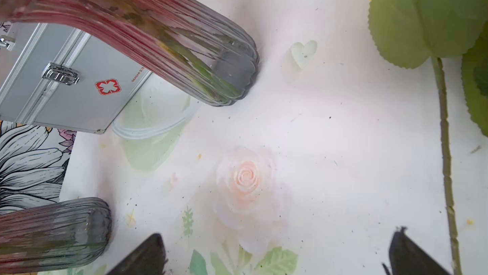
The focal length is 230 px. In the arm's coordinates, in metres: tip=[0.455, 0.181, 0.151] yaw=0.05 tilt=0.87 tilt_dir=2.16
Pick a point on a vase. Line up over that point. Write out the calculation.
Vase: pixel (154, 35)
Going straight down, the gripper lands at: (354, 207)
Offset right in the image ≈ -0.128 m
Offset up in the image ≈ 0.135 m
Image right, in the arm's axes = (cos(yaw), sin(yaw)) = (cos(0.05), sin(0.05)) = (0.999, 0.050)
Image up, in the arm's axes = (-sin(yaw), cos(yaw)) = (-0.050, 0.999)
Move = offset right * image right + offset up * image up = -0.128 * (0.999, 0.050) + 0.135 * (-0.050, 0.999) = (-0.135, 0.128) m
New position = tip + move = (0.455, 0.181) + (-0.135, 0.128) = (0.320, 0.309) m
Length of the move = sqrt((-0.135)^2 + 0.128^2) = 0.186 m
Lined up before the move (within 0.02 m)? 0.186 >= 0.02, so no
